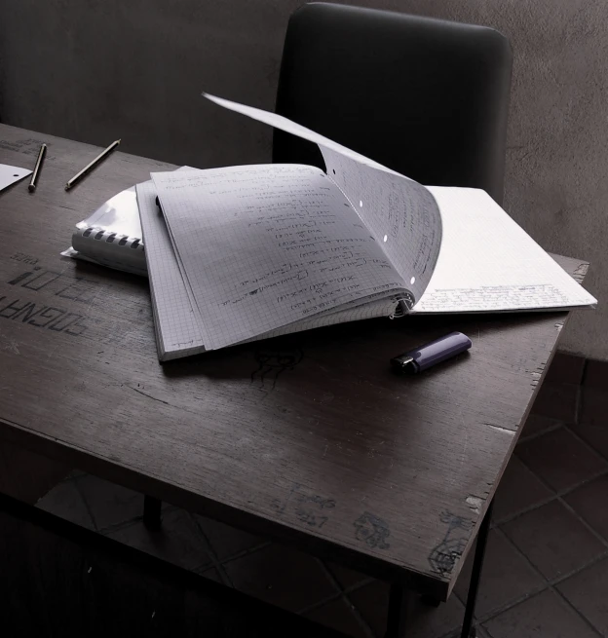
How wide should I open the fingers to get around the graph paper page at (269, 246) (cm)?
22.1
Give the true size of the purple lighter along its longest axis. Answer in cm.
7.0
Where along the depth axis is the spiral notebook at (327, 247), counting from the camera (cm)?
105.3
